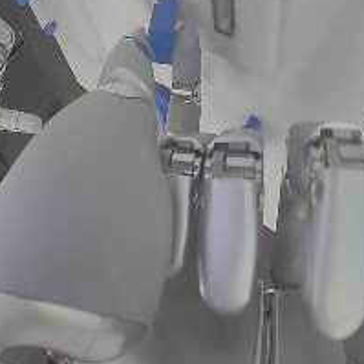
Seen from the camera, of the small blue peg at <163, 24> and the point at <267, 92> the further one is the point at <267, 92>.
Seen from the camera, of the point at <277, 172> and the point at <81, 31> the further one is the point at <81, 31>.
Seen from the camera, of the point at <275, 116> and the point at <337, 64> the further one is the point at <275, 116>.
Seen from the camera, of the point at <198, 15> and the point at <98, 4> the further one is the point at <98, 4>.
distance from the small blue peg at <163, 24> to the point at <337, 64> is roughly 8 cm
